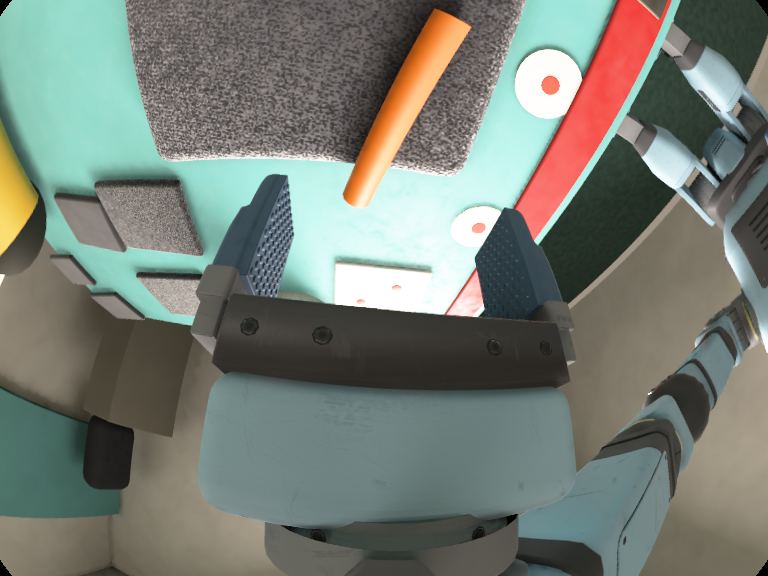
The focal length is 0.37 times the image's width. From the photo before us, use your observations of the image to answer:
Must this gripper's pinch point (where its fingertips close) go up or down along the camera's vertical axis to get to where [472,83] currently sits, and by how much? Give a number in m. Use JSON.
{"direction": "up", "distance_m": 0.197}

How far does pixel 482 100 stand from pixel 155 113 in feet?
1.40

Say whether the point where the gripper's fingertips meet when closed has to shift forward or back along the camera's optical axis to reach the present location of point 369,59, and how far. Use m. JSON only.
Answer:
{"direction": "forward", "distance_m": 0.105}

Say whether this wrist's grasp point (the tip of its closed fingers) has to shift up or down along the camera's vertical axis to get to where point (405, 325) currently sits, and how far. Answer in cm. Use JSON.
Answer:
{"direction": "down", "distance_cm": 4.1}

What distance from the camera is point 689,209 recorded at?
1070mm

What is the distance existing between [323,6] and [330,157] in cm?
19.8

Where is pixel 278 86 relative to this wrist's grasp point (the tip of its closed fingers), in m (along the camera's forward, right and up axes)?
(0.124, -0.125, 0.198)

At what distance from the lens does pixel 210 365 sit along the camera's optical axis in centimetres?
223.8

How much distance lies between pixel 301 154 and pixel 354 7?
201mm

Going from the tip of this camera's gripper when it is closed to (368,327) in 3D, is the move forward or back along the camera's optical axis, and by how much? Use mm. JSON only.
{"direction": "back", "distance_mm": 61}

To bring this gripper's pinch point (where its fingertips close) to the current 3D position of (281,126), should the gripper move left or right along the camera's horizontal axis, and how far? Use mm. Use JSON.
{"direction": "left", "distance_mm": 132}

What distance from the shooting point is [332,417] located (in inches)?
2.08

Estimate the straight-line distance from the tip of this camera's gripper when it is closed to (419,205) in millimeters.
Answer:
380

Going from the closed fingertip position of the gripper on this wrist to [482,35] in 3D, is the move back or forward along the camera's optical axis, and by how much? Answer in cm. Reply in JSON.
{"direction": "forward", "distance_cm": 7.2}

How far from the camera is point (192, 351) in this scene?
2266 millimetres

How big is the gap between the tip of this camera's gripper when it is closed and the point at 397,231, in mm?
421

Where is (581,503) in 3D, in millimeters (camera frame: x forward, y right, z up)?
(84, 95, -104)

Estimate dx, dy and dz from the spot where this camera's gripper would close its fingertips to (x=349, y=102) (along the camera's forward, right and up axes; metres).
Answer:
(0.149, -0.044, 0.181)

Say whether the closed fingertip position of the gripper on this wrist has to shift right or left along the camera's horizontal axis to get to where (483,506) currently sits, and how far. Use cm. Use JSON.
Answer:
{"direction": "right", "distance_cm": 1.7}

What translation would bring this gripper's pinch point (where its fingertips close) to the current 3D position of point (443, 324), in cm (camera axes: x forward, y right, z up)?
(-5.7, 1.0, -4.1)
